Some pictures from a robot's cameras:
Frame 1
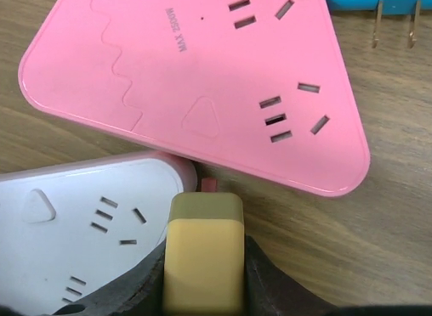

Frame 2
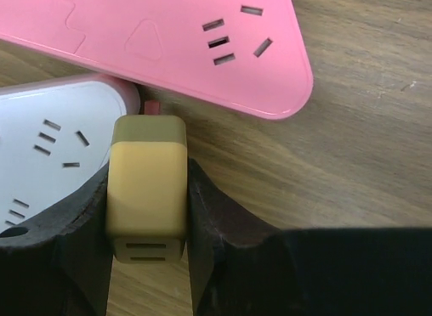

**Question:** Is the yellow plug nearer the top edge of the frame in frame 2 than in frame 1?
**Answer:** Yes

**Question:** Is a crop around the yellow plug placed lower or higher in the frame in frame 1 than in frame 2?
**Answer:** Lower

